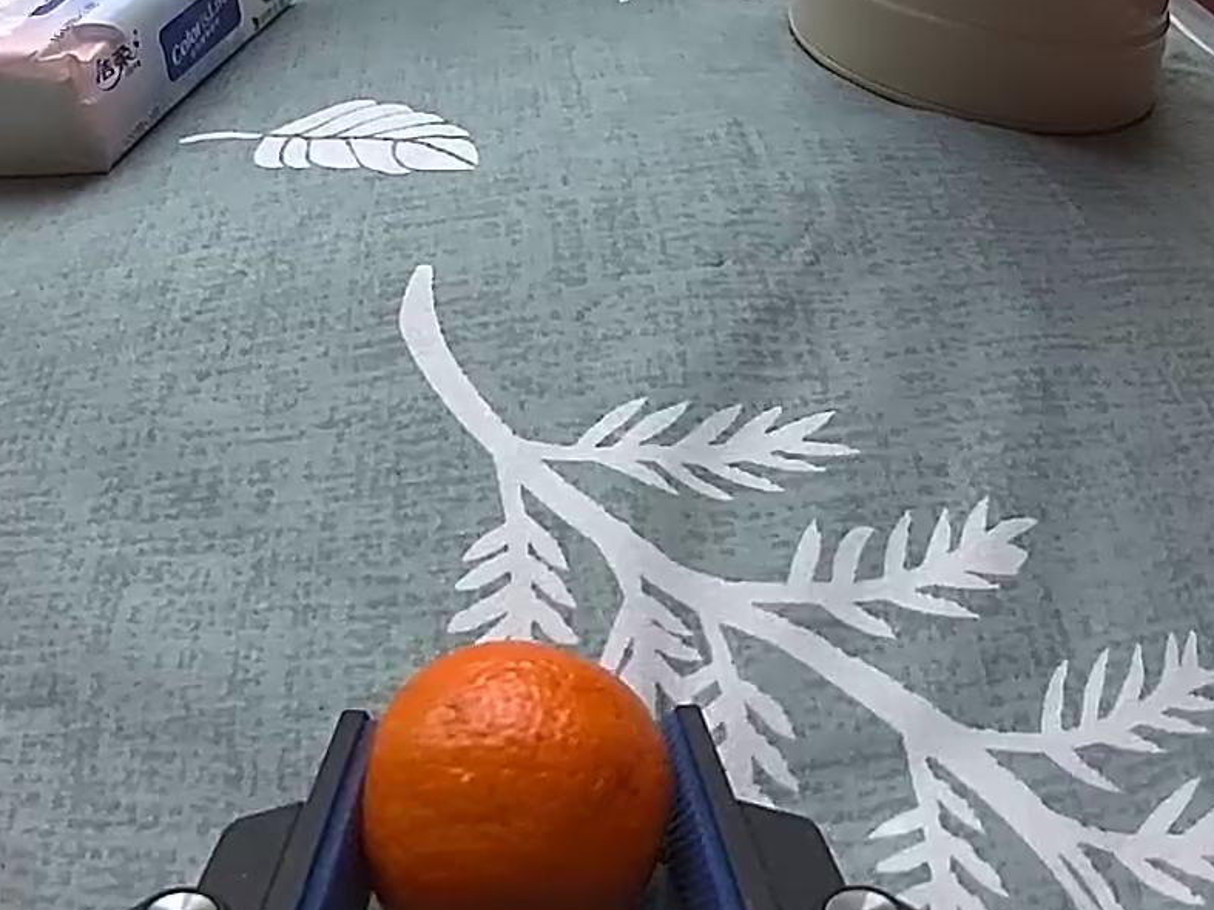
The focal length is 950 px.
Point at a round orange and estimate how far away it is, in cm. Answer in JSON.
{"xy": [517, 825], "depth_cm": 9.2}
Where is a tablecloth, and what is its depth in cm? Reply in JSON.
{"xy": [839, 278], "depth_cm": 18.3}
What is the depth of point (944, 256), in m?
0.185
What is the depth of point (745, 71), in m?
0.251
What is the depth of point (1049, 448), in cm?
15.0
